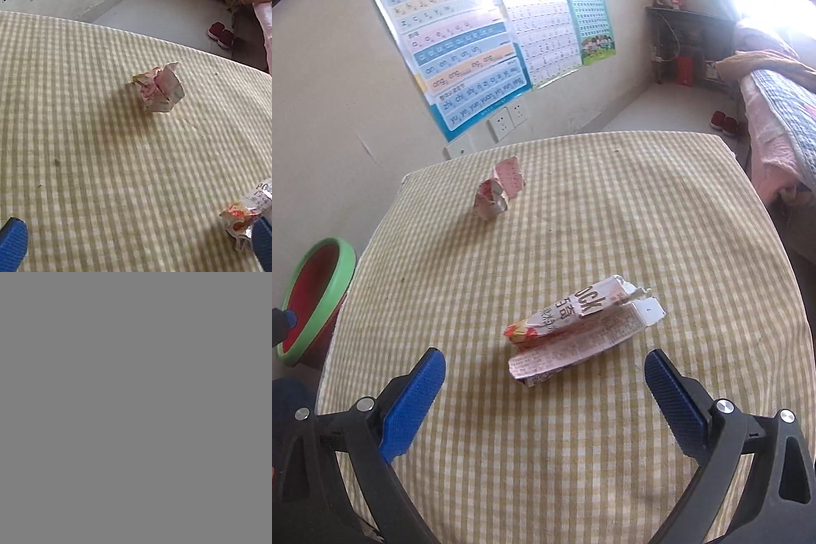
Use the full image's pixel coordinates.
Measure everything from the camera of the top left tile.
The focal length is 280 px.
1. Tell me how wide the carton at (158, 87) is.
[a] 0.092 meters
[b] 0.049 meters
[c] 0.026 meters
b
2. depth of the carton at (158, 87)
[a] 0.114 meters
[b] 0.310 meters
[c] 0.513 meters
[d] 0.188 meters
b
